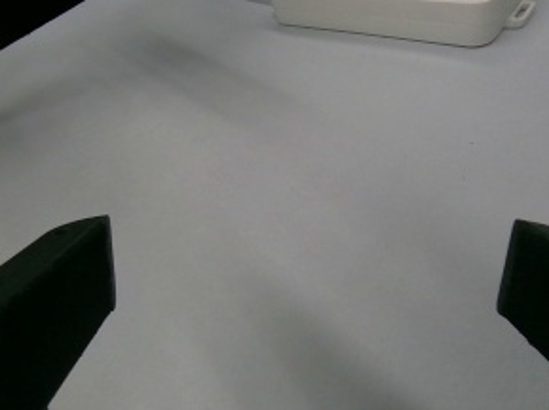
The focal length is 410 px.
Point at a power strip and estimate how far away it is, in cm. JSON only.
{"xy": [430, 6], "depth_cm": 23.7}
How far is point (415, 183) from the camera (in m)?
0.19
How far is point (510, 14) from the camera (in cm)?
23.6
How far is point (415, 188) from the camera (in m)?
0.19
